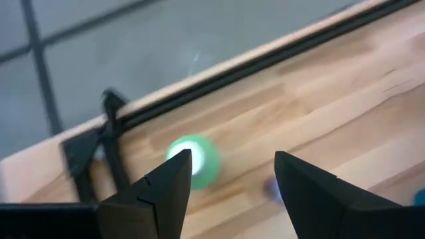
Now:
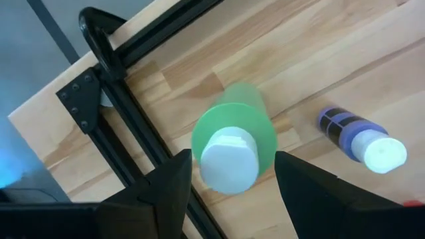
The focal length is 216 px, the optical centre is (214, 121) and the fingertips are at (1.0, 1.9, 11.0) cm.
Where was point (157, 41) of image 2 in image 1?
[149, 116]
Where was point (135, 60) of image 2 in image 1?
[129, 127]
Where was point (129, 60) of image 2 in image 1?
[125, 126]
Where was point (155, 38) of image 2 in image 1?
[149, 113]
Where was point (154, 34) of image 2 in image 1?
[149, 111]
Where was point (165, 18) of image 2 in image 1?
[162, 102]
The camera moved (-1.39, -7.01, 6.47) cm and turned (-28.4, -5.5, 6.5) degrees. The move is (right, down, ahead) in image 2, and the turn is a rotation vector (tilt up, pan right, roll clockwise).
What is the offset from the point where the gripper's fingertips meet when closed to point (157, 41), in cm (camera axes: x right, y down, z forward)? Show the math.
Same point in image 1: (149, 116)
Lens distortion: small
Corrected for the turn = (149, 116) rotated by (28.4, 5.5, -6.5) degrees = (157, 7)
Disparity in y = 7 − 41 = -34 px
Pixels from centre = 7 − 121 = -114 px
Depth = (focal length × move down − pixels from centre × move ahead) ÷ disparity = (216 × (-7.01) − (-114) × 6.47) ÷ (-34) = (-1514.16 − (-737.58)) ÷ (-34) = -776.58 ÷ (-34) = 22.8 cm
Right of the camera = (x − centre x) × depth ÷ focal length = (157 − 214) × 22.8 ÷ 216 = -6.0 cm
Down from the camera = (y − centre y) × depth ÷ focal length = (41 − 121) × 22.8 ÷ 216 = -8.4 cm
Offset = (right, down, depth) − fingertips = (-6.0, -8.4, 22.8) − (1.0, 1.9, 11.0) = (-7.0, -10.3, 11.8) cm
Would the fingertips close on that exact spot? no
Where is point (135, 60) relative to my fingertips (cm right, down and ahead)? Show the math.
Same point in image 1: (129, 127)
Lens distortion: small
Corrected for the turn = (129, 127) rotated by (28.4, 5.5, -6.5) degrees = (140, 24)
Disparity in y = 24 − 60 = -36 px
Pixels from centre = 24 − 121 = -97 px
Depth = (focal length × move down − pixels from centre × move ahead) ÷ disparity = (216 × (-7.01) − (-97) × 6.47) ÷ (-36) = (-1514.16 − (-627.59)) ÷ (-36) = -886.57 ÷ (-36) = 24.6 cm
Right of the camera ≈ -9.1 cm
Down from the camera ≈ -7.0 cm
Offset = (right, down, depth) − fingertips = (-9.1, -7.0, 24.6) − (1.0, 1.9, 11.0) = (-10.1, -8.9, 13.6) cm
Would the fingertips close on that exact spot? no
